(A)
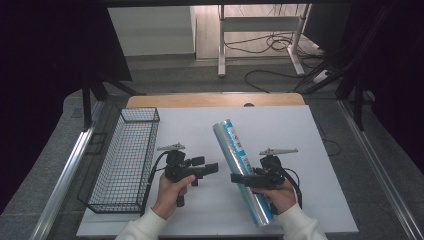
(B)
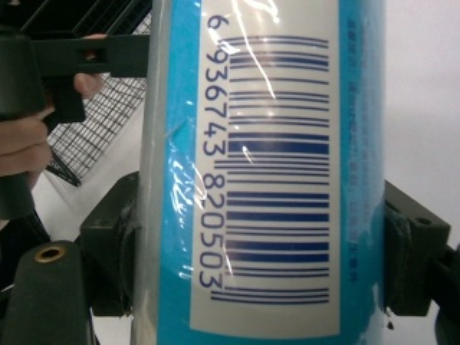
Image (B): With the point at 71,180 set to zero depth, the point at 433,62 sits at -15.6 centimetres.
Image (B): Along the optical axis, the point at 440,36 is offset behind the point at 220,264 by 15.8 centimetres.
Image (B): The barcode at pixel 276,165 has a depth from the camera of 5.1 centimetres.
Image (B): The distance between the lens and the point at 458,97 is 18.4 centimetres.
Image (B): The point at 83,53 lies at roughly 17.2 centimetres from the camera.
